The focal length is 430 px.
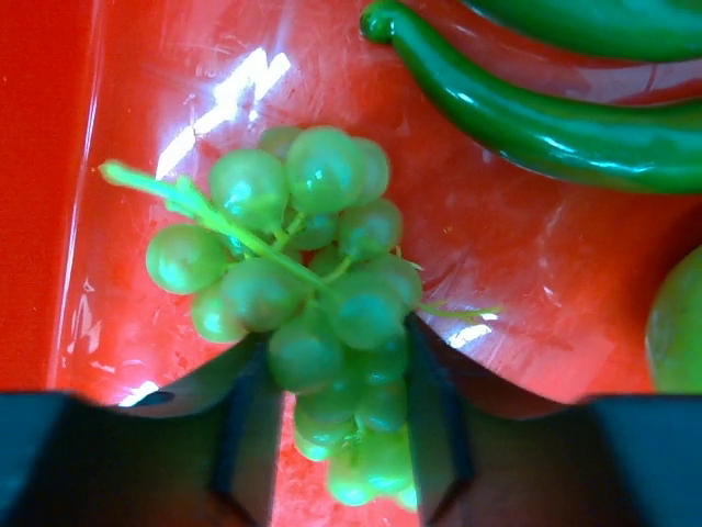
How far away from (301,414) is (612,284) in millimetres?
114

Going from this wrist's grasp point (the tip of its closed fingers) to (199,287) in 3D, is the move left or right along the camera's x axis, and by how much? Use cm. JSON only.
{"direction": "left", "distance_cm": 3.9}

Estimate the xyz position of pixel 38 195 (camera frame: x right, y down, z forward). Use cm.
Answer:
(-9.4, -2.1, 12.6)

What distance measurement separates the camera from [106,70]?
0.123 metres

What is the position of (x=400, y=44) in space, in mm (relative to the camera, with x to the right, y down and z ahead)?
(13, -59, 113)

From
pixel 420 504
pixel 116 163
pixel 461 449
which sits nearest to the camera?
pixel 461 449

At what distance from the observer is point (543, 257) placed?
0.146 meters

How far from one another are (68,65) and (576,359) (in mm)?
192

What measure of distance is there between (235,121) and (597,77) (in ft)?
0.348

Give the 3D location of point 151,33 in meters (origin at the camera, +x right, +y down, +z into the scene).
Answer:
(-0.057, -0.066, 0.120)

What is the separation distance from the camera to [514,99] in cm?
11.0

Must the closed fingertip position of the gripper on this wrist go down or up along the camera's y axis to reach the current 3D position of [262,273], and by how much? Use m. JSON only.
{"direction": "up", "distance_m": 0.018}

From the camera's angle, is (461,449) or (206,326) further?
(206,326)

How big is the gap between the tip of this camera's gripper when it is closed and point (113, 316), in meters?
0.085

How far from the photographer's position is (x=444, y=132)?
0.130 m

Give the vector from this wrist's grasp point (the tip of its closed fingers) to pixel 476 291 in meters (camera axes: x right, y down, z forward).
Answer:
(0.045, -0.011, 0.001)

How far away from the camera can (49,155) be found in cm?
12.4

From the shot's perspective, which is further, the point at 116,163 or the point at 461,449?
the point at 116,163

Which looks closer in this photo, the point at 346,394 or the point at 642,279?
the point at 346,394

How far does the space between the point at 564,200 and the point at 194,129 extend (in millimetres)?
118

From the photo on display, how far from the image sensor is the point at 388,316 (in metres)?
0.111

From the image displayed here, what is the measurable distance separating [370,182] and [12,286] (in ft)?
0.372

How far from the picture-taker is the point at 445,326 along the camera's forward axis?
15.5cm

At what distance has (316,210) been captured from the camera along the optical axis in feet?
0.356

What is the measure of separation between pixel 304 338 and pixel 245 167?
0.144ft

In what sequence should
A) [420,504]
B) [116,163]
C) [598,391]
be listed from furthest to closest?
[598,391] > [116,163] > [420,504]

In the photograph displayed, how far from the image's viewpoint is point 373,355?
0.115 metres
